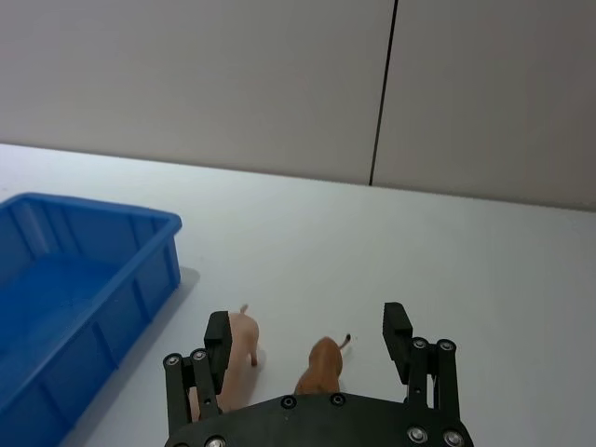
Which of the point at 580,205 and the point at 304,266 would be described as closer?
the point at 304,266

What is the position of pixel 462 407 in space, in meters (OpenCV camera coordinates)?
(0.121, 0.134, 0.266)

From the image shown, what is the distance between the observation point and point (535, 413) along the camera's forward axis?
0.262 m

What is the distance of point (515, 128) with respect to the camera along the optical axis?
45.0 centimetres

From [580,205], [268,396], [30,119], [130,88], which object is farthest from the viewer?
[30,119]

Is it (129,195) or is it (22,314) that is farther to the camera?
(129,195)

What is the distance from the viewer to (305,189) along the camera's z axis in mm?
523

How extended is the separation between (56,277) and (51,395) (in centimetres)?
17.6

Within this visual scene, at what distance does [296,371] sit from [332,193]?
28.3 cm

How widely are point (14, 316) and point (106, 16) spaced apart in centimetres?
39.5

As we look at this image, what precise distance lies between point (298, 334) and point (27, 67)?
0.574m

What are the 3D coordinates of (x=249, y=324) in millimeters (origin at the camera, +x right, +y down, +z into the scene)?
(-35, 74, 269)

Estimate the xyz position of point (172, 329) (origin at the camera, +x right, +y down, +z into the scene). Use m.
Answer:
(-0.108, 0.092, 0.318)

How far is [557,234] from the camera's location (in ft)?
1.451

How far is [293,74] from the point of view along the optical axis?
481mm

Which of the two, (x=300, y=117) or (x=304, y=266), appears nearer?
(x=304, y=266)

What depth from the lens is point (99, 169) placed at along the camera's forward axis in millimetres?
564

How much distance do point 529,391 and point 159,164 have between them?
0.548 metres

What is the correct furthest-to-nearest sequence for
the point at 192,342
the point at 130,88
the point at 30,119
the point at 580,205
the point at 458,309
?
the point at 30,119
the point at 130,88
the point at 580,205
the point at 458,309
the point at 192,342

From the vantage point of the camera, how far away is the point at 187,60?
49.8 cm

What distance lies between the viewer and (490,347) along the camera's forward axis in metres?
0.310

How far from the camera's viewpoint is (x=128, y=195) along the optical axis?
1.654 ft

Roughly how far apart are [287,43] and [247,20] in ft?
0.187
